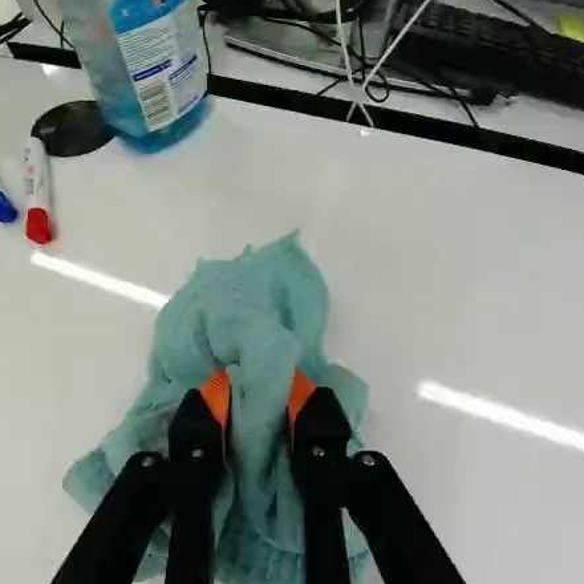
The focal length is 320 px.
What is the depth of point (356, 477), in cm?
11.5
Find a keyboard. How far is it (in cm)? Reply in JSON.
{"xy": [566, 71], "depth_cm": 31.0}
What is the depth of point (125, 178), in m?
0.293
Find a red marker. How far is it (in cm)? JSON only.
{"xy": [37, 187], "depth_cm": 27.1}
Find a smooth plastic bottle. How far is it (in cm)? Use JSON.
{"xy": [138, 41], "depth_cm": 23.5}
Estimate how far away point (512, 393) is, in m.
0.207
